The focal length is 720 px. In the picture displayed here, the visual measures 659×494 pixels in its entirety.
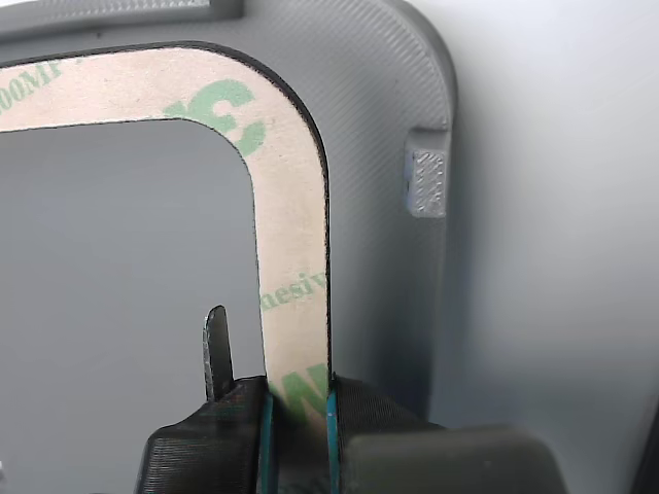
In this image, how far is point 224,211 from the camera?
6.40 inches

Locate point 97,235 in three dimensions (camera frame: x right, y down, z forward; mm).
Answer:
(-62, -7, 171)

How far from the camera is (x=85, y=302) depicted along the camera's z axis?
179 mm

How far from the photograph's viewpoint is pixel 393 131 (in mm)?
145

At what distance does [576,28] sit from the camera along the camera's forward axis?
175mm

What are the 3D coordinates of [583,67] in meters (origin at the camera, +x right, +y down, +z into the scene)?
(0.067, -0.054, 0.179)

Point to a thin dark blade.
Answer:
(216,355)

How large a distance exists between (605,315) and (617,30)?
8.7 cm

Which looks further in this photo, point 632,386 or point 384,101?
point 632,386

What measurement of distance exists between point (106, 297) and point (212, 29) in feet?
0.253

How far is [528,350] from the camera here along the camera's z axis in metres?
0.213

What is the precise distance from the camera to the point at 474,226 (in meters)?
0.202

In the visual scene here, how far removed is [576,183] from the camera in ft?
0.628

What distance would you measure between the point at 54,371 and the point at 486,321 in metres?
0.131

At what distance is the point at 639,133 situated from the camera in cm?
18.2

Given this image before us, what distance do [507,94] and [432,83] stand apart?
5.5 centimetres
